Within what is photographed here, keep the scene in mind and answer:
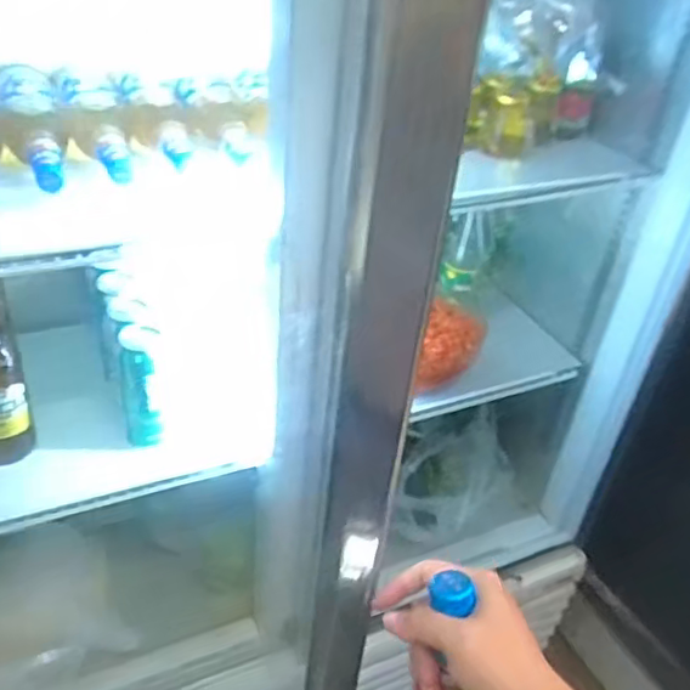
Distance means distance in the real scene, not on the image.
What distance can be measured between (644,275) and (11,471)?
94.8cm

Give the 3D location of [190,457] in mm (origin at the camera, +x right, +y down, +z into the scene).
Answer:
(-225, 163, 1065)

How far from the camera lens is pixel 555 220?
3.995 ft

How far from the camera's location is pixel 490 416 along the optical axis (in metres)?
1.43

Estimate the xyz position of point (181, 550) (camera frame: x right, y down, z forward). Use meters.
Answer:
(-0.270, 0.340, 1.211)

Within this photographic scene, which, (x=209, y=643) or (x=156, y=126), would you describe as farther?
(x=209, y=643)

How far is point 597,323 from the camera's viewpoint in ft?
3.94

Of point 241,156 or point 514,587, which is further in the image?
point 514,587

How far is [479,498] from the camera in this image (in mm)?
1437

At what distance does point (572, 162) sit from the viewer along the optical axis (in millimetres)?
1144

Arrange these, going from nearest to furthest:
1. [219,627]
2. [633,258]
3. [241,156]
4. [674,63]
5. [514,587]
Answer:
1. [241,156]
2. [674,63]
3. [633,258]
4. [219,627]
5. [514,587]

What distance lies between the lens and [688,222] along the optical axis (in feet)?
3.31

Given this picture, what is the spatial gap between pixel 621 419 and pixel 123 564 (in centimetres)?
84.9

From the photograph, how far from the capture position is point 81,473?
3.412 feet

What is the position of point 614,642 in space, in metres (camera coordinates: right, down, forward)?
(0.554, 0.612, 1.511)

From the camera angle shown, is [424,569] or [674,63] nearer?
[424,569]

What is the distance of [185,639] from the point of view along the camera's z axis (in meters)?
1.20

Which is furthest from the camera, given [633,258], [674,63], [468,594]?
[633,258]

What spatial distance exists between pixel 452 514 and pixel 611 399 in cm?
34.0

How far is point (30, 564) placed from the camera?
1.11 meters

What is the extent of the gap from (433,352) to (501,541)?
50.8cm

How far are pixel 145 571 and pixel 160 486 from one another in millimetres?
291

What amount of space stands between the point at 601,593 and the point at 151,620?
0.92 m
